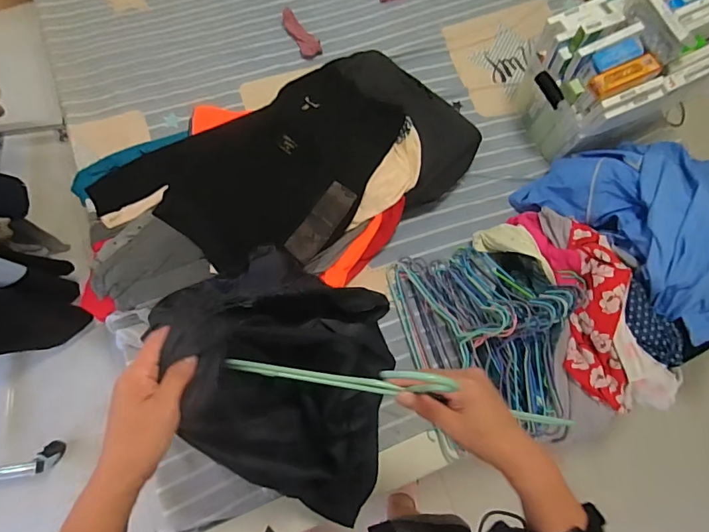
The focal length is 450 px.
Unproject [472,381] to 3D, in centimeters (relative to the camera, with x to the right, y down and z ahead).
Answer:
(11.2, 10.9, 42.5)

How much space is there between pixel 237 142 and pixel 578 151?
2.763 feet

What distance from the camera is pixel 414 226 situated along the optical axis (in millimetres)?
1103

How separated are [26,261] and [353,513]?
1.034 meters

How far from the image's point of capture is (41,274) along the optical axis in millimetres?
1239

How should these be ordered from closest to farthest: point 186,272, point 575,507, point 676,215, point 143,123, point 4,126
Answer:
point 575,507, point 676,215, point 186,272, point 143,123, point 4,126

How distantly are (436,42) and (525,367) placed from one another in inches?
36.95

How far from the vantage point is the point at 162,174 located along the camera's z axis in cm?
113.7

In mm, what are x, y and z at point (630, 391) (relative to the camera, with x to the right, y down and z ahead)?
(569, 259, 918)

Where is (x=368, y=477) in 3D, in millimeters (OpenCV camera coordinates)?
(28, 422, 905)

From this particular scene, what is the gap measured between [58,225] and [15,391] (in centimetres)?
56.7

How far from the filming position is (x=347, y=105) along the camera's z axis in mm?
1076

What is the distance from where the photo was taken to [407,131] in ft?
3.494

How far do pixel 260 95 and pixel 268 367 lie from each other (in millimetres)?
967

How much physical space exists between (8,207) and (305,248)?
2.570ft

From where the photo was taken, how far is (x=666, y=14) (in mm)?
852

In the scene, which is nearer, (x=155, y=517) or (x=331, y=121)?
(x=155, y=517)

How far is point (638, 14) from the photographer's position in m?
0.912

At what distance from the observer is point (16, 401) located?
4.682 ft

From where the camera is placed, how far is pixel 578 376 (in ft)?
2.989

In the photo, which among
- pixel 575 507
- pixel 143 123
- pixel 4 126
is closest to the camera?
pixel 575 507

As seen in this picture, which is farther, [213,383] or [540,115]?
[540,115]
